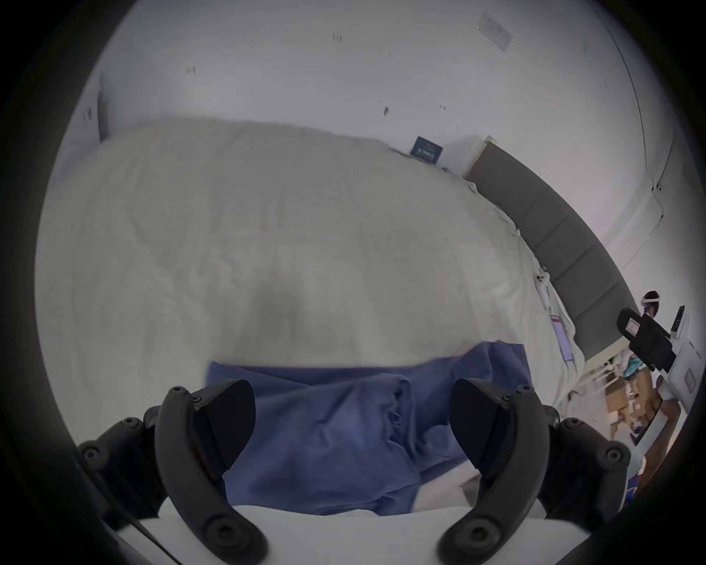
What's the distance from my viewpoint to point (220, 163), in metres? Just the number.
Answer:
0.366
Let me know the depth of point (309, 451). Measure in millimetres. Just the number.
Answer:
155
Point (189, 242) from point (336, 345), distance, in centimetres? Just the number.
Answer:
25.4
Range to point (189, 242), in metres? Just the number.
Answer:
0.237
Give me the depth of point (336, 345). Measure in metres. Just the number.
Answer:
0.239
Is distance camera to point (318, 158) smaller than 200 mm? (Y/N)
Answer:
N
